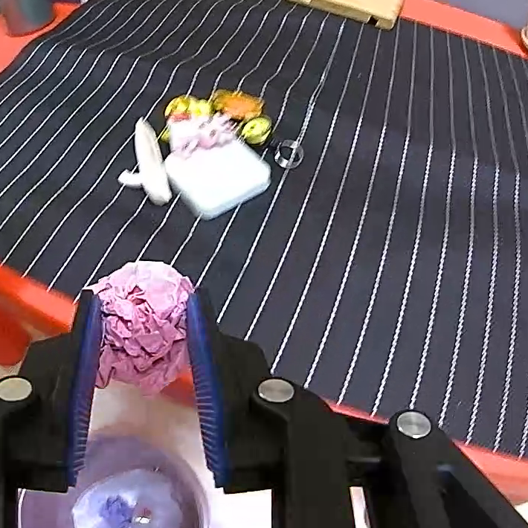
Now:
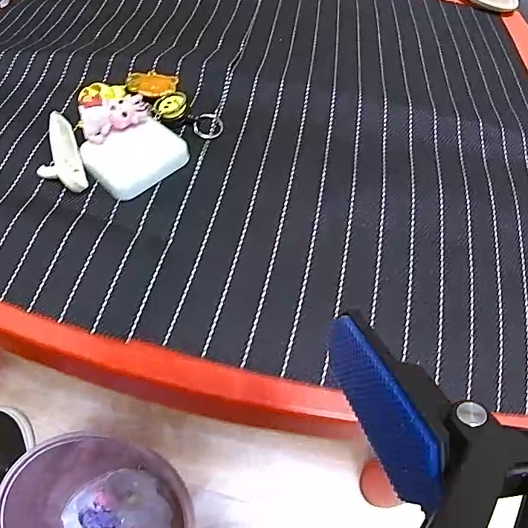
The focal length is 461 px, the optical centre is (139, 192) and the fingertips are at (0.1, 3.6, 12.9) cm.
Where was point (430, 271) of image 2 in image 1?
[477, 324]
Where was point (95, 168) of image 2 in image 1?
[178, 182]
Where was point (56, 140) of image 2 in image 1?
[141, 149]
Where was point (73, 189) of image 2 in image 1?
[155, 200]
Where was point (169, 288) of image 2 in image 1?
[242, 311]
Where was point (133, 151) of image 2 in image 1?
[217, 169]
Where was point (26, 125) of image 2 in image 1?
[107, 128]
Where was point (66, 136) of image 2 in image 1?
[151, 145]
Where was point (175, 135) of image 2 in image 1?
[259, 160]
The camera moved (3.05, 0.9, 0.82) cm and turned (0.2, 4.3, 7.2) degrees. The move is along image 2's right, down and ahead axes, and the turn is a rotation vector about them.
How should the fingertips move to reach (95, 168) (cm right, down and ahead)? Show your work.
In image 1: (178, 182)
Lens distortion: small
Corrected for the turn = (178, 182) rotated by (-0.2, -4.3, -7.2) degrees = (142, 181)
Shift in x = 142 − 95 = 47 px
Pixels from centre = 142 − 139 = 3 px
Depth = (focal length × move right − pixels from centre × move ahead) / shift = (461 × 3.05 − 3 × 0.82) / 47 = (1406.05 − 2.46) / 47 = 1403.59 / 47 = 29.9 cm
Right of the camera = (x − centre x) × depth / focal length = (95 − 139) × 29.9 / 461 = -2.9 cm
Down from the camera = (y − centre y) × depth / focal length = (168 − 192) × 29.9 / 461 = -1.6 cm
Offset = (right, down, depth) − fingertips = (-2.9, -1.6, 29.9) − (0.1, 3.6, 12.9) = (-3.0, -5.2, 17.0) cm
Would the fingertips close on that exact spot? no
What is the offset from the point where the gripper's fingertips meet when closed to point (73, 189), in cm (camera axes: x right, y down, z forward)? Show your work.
In image 1: (155, 200)
Lens distortion: small
Corrected for the turn = (155, 200) rotated by (-0.2, -4.3, -7.2) degrees = (121, 202)
Shift in x = 121 − 73 = 48 px
Pixels from centre = 121 − 139 = -18 px
Depth = (focal length × move right − pixels from centre × move ahead) / shift = (461 × 3.05 − (-18) × 0.82) / 48 = (1406.05 − (-14.76)) / 48 = 1420.81 / 48 = 29.6 cm
Right of the camera = (x − centre x) × depth / focal length = (73 − 139) × 29.6 / 461 = -4.2 cm
Down from the camera = (y − centre y) × depth / focal length = (189 − 192) × 29.6 / 461 = -0.2 cm
Offset = (right, down, depth) − fingertips = (-4.2, -0.2, 29.6) − (0.1, 3.6, 12.9) = (-4.3, -3.8, 16.7) cm
Would the fingertips close on that exact spot? no
